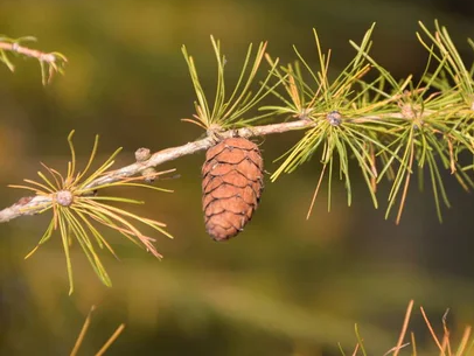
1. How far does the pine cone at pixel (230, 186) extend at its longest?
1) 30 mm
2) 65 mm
1
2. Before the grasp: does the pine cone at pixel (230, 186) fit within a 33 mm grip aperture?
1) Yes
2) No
1
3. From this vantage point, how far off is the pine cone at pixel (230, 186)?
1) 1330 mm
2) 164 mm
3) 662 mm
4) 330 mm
4
